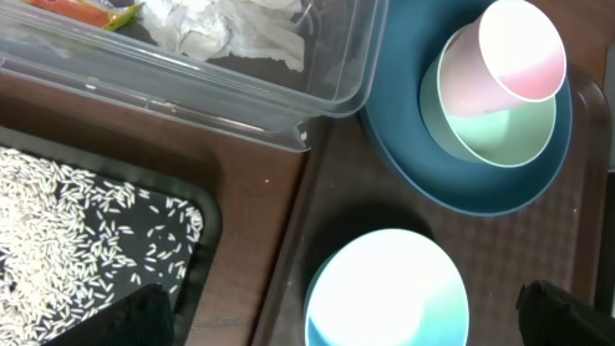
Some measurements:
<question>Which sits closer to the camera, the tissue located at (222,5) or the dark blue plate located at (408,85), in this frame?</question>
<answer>The tissue, it seems.</answer>
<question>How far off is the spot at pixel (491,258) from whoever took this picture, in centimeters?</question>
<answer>The spot at pixel (491,258) sits about 34.6 cm away.</answer>
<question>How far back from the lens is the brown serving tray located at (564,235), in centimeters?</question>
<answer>Maybe 37.4 cm.</answer>
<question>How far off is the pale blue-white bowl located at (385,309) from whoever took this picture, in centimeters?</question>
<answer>About 30.8 cm from the camera.</answer>
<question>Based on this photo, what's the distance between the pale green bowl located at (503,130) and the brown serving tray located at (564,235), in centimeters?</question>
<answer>Estimated: 13.2 cm.</answer>
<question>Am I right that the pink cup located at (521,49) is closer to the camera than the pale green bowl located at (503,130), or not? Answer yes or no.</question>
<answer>yes</answer>
